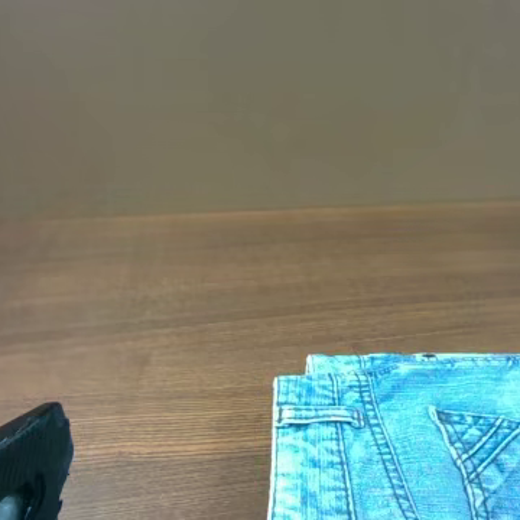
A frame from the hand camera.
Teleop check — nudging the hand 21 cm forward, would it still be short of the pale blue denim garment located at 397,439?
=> nope
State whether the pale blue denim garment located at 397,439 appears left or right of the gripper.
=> Going by the photo, right.
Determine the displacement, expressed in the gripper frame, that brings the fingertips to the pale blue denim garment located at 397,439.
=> You'd move 5.5 cm right, 13.5 cm down and 12.3 cm forward.
